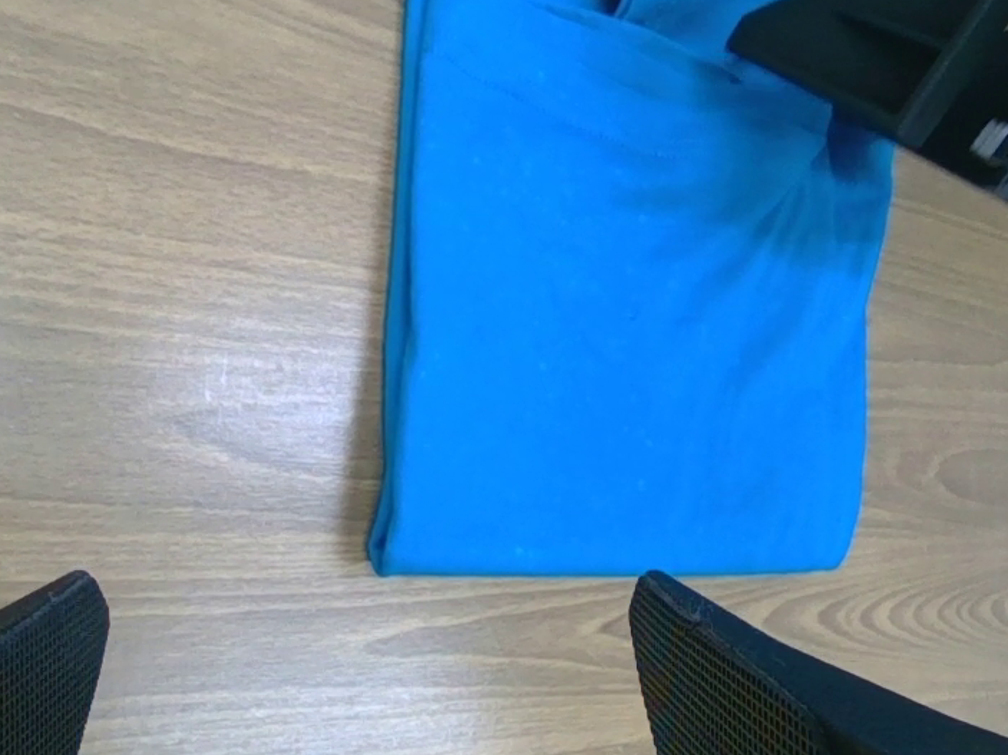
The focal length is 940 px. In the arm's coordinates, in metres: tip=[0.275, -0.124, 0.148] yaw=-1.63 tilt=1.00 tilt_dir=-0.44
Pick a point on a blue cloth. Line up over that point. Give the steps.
Blue cloth: at (643, 212)
Going straight down, the gripper lands at: (146, 554)
Error right in the picture ≈ 0.185 m
Error up in the picture ≈ 0.124 m
Picture right, in the arm's axes = (cos(yaw), sin(yaw)) = (cos(-1.63), sin(-1.63)) = (-0.059, -0.998)
Picture up, in the arm's axes = (-sin(yaw), cos(yaw)) = (0.998, -0.059)
Move = error right × picture right + error up × picture up = 0.185 × (-0.059, -0.998) + 0.124 × (0.998, -0.059) = (0.113, -0.192) m
Goal = tip + move = (0.275, -0.124) + (0.113, -0.192) = (0.388, -0.316) m
Distance to move = √(0.113² + (-0.192)²) = 0.223 m
Lined up before the move (within 0.02 m)? 0.223 ≥ 0.02, so no
